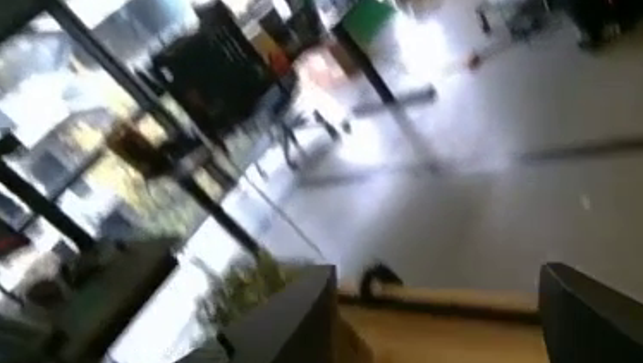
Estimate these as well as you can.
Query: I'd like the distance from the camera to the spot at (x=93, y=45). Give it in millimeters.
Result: Estimated at 3761 millimeters.
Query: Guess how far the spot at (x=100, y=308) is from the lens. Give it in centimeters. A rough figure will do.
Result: About 117 centimeters.
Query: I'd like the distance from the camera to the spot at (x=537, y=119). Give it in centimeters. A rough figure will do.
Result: It's 259 centimeters away.
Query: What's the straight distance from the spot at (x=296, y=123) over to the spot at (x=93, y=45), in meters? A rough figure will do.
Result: 1.39 meters
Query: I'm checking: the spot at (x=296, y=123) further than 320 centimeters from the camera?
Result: Yes.
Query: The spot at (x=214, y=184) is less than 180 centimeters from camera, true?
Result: No.
